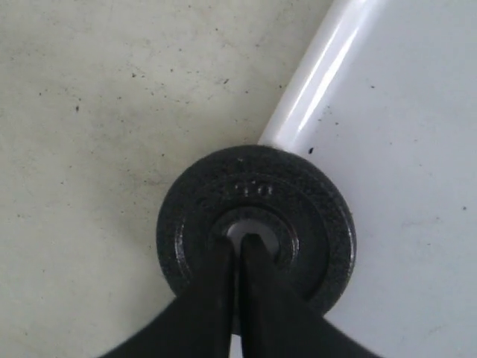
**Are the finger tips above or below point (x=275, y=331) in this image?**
above

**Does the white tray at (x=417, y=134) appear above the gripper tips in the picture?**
yes

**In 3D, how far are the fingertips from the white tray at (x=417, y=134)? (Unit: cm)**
10.1 cm

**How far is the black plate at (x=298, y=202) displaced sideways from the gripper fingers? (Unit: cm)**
right 2.8 cm

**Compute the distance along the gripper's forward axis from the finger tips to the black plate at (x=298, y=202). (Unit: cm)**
4.4 cm

